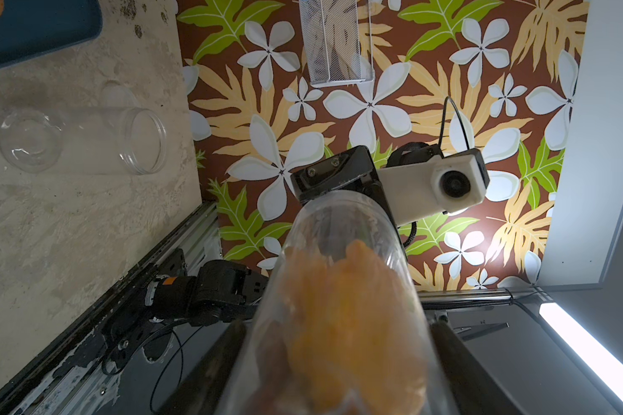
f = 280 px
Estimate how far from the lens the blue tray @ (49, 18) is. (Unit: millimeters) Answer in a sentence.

I'd estimate 303 millimeters.

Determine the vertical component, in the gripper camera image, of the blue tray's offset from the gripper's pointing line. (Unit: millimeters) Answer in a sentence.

Nudge it 96 millimeters up.

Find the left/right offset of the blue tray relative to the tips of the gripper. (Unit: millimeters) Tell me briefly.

Roughly 309 millimeters to the left for the blue tray.

